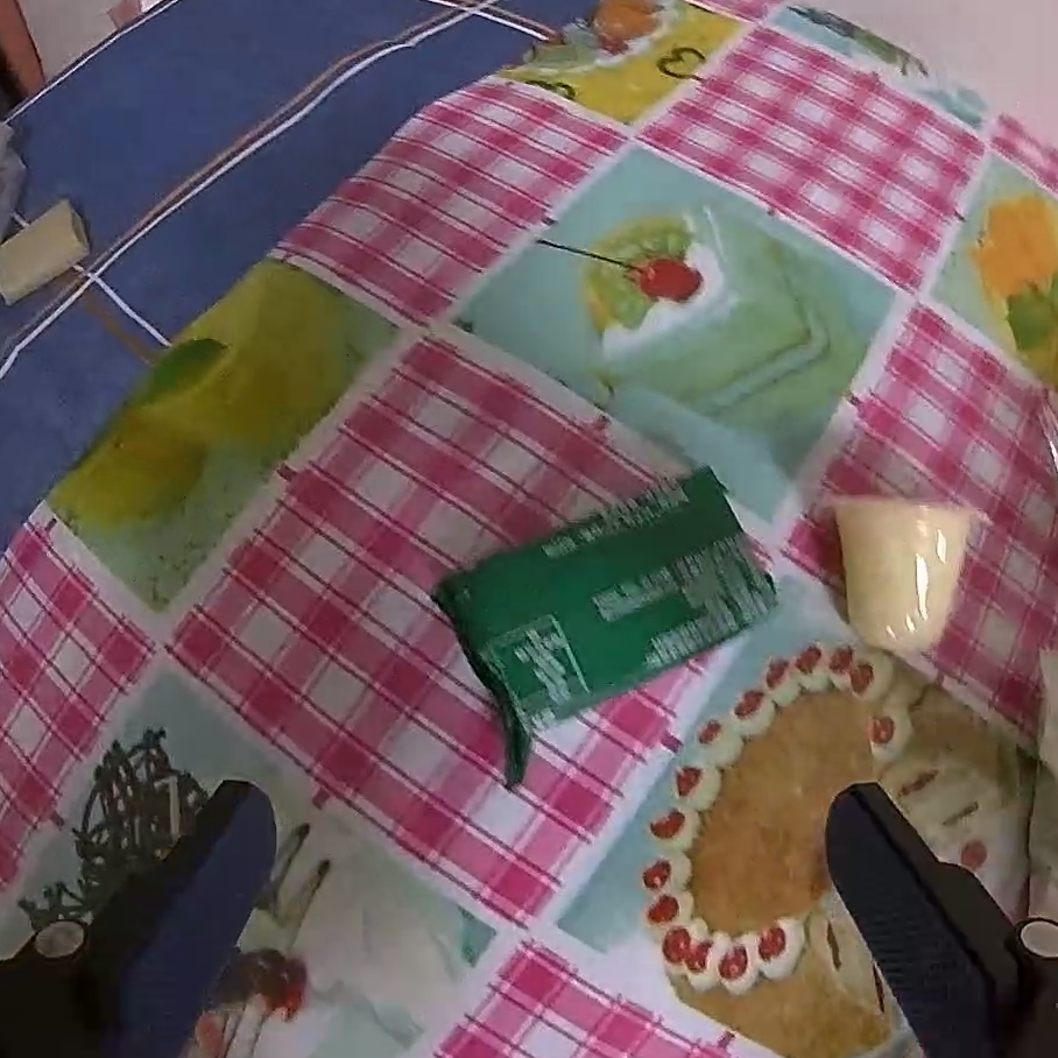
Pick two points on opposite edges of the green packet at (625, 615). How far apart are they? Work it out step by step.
Physical size ≈ 6.9 cm
Endpoints: (482, 680), (750, 559)
Size in pixels = √((750 - 482)² + (680 - 559)²) = 294 px
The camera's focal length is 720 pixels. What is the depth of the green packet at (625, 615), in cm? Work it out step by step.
Distance = focal length × physical size / size in pixels = 720 × 6.9 / 294 = 16.9 cm
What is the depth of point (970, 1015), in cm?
6.2
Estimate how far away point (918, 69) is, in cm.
25.1
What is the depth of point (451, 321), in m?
0.21
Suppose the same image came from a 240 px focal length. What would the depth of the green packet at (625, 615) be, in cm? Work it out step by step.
Distance = focal length × physical size / size in pixels = 240 × 6.9 / 294 = 5.6 cm
